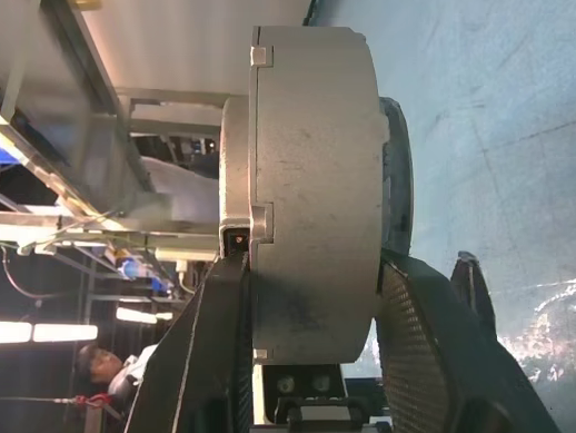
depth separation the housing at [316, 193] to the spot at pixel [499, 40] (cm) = 13.3
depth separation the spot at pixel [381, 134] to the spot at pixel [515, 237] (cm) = 11.1
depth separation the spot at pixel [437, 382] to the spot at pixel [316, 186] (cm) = 2.1
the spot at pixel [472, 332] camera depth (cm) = 6.9
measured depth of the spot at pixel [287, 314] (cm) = 9.2
